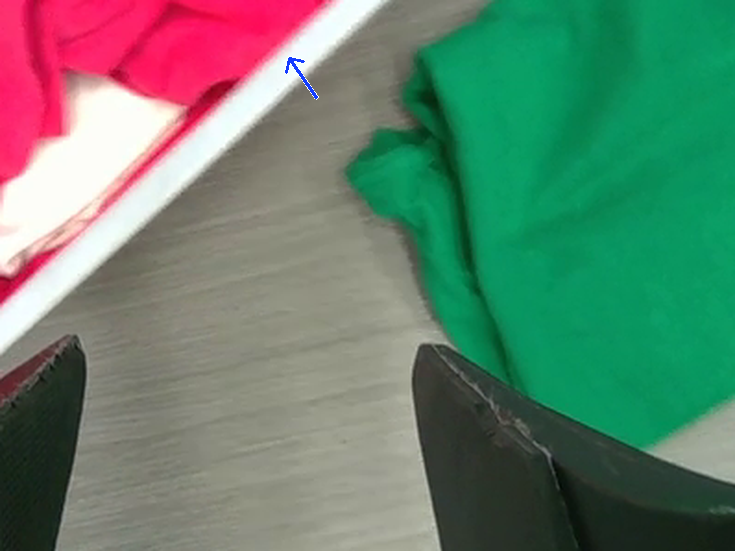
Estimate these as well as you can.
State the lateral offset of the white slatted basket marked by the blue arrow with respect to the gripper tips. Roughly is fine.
right: 1 cm
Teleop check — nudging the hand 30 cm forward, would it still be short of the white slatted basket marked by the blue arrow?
no
